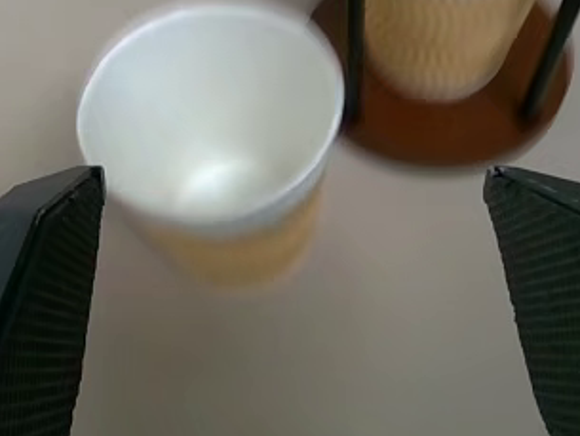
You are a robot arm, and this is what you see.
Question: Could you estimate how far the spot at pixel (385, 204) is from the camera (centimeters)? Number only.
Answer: 28.4

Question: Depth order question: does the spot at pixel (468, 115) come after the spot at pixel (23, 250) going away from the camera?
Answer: Yes.

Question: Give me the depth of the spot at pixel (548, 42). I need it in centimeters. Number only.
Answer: 25.2

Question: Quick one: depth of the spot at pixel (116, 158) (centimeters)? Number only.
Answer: 22.5

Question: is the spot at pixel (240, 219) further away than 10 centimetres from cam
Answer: Yes.

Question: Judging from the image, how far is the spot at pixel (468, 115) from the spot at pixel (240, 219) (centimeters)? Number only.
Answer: 11.7

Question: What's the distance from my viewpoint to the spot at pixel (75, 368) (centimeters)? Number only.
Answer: 8.9

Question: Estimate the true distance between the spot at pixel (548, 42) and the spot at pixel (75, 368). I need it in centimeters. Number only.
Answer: 21.1

